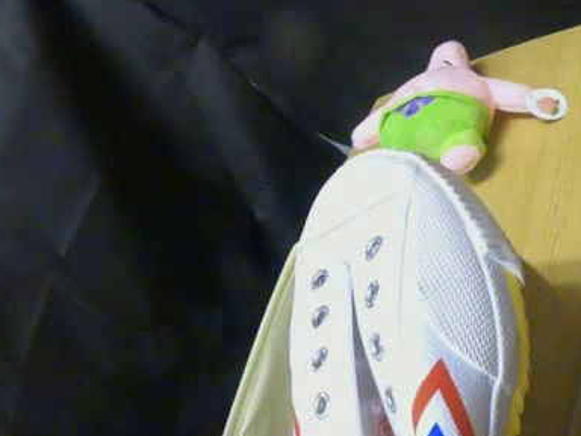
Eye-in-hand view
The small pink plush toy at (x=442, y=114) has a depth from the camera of 52.9 centimeters.
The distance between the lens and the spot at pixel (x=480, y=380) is 11.3 centimeters.
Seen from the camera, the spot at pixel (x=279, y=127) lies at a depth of 119.7 centimeters.
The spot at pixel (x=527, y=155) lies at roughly 50.2 centimeters from the camera.
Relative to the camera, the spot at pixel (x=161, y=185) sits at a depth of 107.0 centimeters.
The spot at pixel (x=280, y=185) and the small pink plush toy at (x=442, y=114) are 67.4 centimeters apart.
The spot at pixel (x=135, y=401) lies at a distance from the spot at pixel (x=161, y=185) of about 50.4 centimeters.
